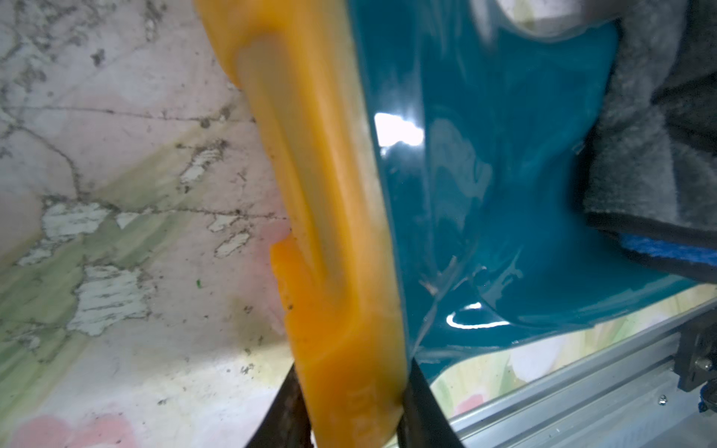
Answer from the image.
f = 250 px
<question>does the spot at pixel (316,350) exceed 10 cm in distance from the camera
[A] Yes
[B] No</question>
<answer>[B] No</answer>
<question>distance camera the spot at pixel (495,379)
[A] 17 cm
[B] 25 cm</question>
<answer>[A] 17 cm</answer>
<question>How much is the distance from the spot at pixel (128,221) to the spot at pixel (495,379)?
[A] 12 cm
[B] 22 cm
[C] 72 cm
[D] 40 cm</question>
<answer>[B] 22 cm</answer>
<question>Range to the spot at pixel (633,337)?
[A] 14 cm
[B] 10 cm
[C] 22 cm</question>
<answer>[C] 22 cm</answer>
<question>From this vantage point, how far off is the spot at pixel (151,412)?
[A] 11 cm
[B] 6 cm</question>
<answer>[A] 11 cm</answer>
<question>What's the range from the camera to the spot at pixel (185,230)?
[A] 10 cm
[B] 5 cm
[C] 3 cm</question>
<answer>[A] 10 cm</answer>
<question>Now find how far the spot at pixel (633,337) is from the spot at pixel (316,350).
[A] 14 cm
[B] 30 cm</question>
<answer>[B] 30 cm</answer>
